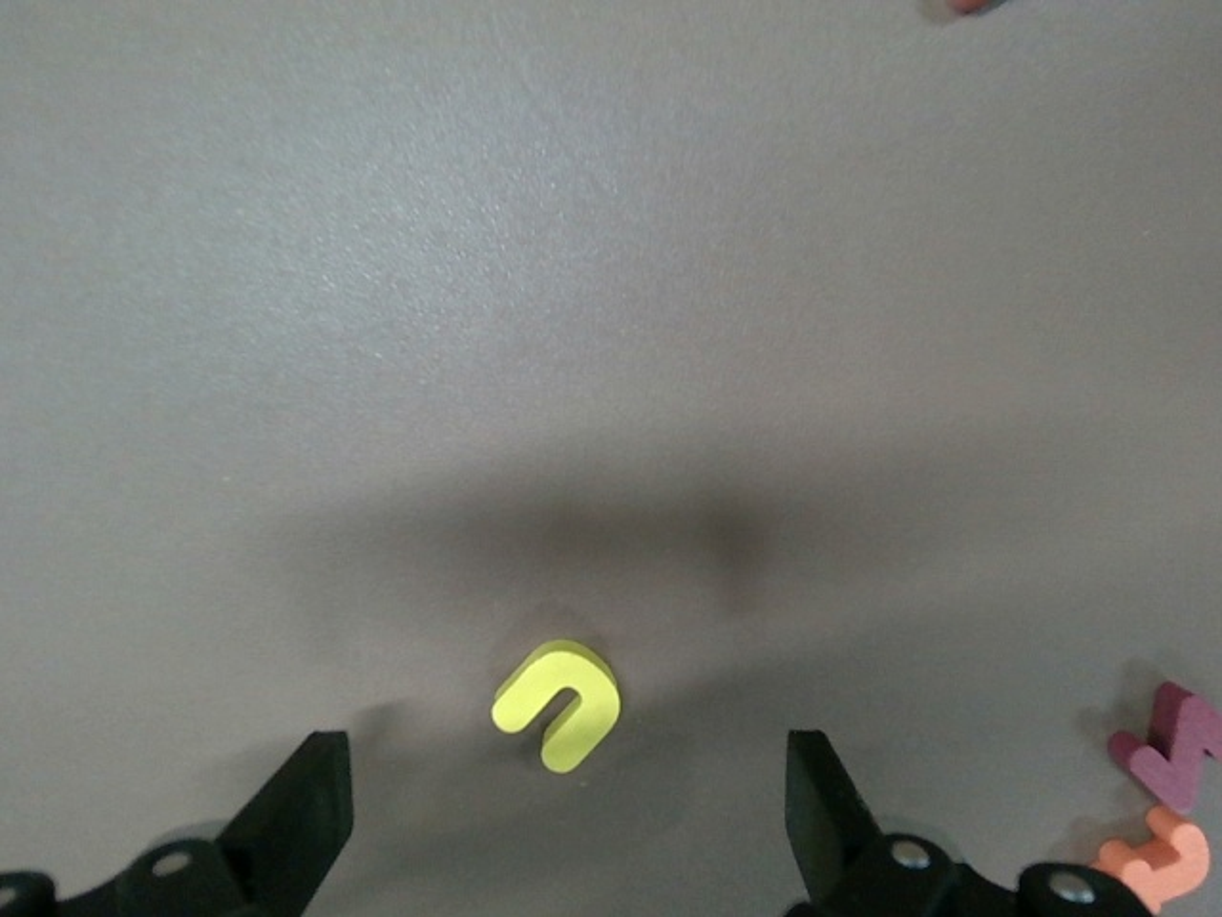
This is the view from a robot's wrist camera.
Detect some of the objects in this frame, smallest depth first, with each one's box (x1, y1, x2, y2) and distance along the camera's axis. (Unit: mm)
yellow foam letter: [491, 640, 621, 774]; 161 mm
orange foam letter: [1092, 806, 1211, 915]; 180 mm

